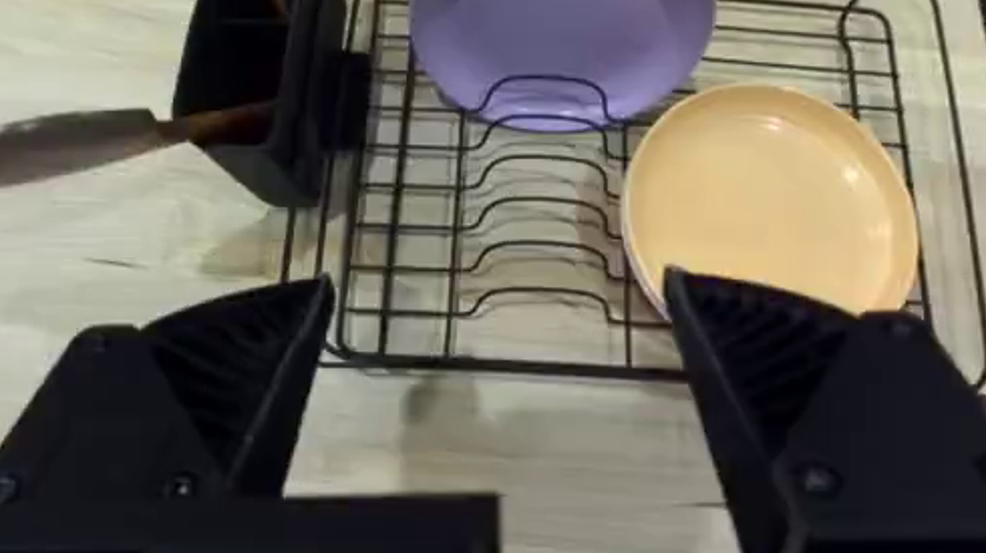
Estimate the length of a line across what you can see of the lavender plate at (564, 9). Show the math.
Physical span: about 17.3 cm
Edge pixels: (411, 12), (713, 12)
Span in pixels = 713 - 411 = 302 px
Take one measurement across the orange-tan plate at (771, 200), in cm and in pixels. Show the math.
Physical span: about 17.9 cm
Edge pixels: (620, 205), (909, 193)
Span in pixels = sqrt((909 - 620)^2 + (205 - 193)^2) = 289 px
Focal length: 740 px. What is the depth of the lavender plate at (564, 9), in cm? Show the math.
Depth = focal length * physical span / span in pixels = 740 * 17.3 / 302 = 42.4 cm
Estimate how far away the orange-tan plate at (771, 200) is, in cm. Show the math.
Depth = focal length * physical span / span in pixels = 740 * 17.9 / 289 = 45.8 cm
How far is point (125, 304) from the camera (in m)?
0.452
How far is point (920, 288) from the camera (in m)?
0.484
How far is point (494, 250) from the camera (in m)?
0.477
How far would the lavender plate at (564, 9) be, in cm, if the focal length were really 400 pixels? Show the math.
Depth = focal length * physical span / span in pixels = 400 * 17.3 / 302 = 22.9 cm
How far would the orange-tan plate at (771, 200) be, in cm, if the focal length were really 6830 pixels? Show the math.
Depth = focal length * physical span / span in pixels = 6830 * 17.9 / 289 = 423.0 cm
